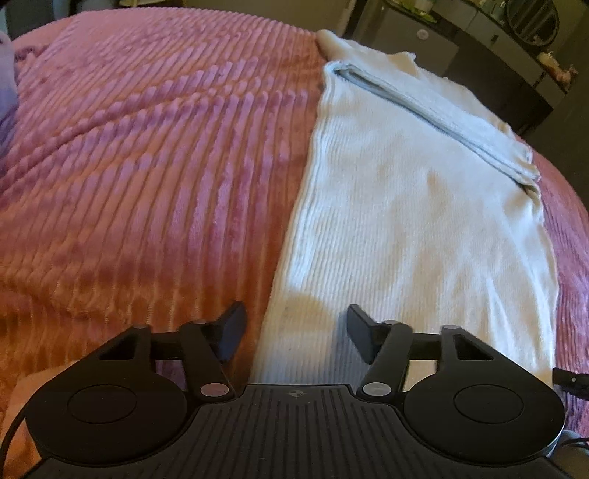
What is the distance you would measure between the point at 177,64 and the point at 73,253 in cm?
23.1

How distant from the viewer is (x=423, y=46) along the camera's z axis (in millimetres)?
949

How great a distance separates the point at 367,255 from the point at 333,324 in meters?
0.055

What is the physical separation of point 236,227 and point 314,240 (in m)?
0.050

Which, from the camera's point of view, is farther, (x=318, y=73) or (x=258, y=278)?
(x=318, y=73)

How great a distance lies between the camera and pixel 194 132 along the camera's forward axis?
0.648 ft

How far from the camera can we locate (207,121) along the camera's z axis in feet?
0.670

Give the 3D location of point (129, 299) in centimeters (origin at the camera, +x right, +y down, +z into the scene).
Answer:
(-9.4, 3.1, 13.1)

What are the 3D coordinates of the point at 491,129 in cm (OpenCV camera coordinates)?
(31.0, -18.3, 33.1)

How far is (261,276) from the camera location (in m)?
0.160

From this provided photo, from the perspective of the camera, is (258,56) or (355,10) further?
(355,10)

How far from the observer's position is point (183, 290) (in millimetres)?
143

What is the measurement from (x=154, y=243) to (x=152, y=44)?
30.1 centimetres

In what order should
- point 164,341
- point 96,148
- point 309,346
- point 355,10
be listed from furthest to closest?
point 355,10 > point 96,148 > point 309,346 > point 164,341

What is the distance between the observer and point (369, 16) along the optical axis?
3.308ft

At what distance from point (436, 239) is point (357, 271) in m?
0.083

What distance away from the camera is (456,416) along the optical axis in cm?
4.6

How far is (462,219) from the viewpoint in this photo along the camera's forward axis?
0.739 ft

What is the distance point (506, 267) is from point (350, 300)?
0.595 ft

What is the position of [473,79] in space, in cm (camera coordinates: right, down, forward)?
(116.6, -108.7, 129.5)

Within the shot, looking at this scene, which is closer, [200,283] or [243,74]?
[200,283]

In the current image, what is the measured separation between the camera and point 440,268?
195 mm

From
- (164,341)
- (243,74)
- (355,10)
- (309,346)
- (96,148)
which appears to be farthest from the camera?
(355,10)
